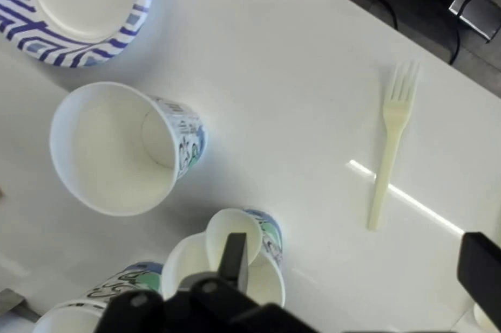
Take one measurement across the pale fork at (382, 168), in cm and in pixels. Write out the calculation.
Actual size ~ 14.8 cm
Endpoints: (369, 229), (406, 64)
Apparent size = sqrt((406 - 369)**2 + (229 - 64)**2) = 169 px
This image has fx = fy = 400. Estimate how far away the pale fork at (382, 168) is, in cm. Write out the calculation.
Depth = focal length * actual size / apparent size = 400 * 14.8 / 169 = 35.0 cm
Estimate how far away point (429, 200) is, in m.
0.36
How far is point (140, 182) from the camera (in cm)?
31.6
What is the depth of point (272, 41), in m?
0.34
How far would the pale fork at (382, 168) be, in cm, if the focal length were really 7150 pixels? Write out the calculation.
Depth = focal length * actual size / apparent size = 7150 * 14.8 / 169 = 626.2 cm
